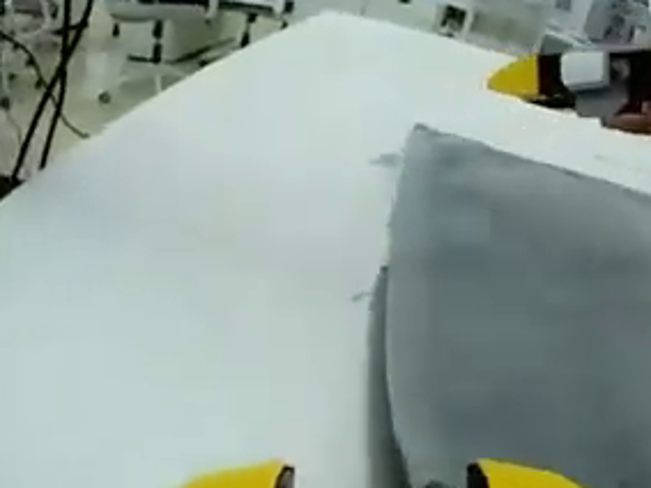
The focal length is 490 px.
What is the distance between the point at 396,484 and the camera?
0.483 ft

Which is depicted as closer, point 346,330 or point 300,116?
point 346,330

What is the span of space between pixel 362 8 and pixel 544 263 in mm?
2630

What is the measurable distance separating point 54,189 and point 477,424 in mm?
256

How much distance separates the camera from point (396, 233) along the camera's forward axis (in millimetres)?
276

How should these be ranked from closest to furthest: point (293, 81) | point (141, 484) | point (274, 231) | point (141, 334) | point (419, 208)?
point (141, 484) < point (141, 334) < point (274, 231) < point (419, 208) < point (293, 81)

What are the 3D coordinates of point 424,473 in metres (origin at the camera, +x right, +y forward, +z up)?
(0.030, 0.145, -0.075)

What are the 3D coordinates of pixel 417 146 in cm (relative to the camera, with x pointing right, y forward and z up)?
(7.5, 39.6, 8.2)

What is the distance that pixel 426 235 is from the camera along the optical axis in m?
0.28

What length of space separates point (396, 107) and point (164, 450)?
0.41 m

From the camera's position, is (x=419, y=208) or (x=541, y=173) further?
(x=541, y=173)

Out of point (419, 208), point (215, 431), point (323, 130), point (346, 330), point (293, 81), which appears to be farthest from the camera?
point (293, 81)

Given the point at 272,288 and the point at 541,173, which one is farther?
the point at 541,173

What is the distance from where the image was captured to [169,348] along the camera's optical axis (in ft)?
0.59

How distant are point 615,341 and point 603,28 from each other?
3607mm

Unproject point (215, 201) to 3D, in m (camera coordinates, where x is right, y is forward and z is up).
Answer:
(-0.064, 0.275, 0.024)

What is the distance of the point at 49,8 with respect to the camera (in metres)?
2.37

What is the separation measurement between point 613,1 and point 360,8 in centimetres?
198.5

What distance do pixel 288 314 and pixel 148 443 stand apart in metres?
0.08

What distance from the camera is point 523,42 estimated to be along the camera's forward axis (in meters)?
2.52

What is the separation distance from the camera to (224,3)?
2497mm

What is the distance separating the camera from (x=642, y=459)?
0.521 feet

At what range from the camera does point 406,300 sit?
22.8 cm
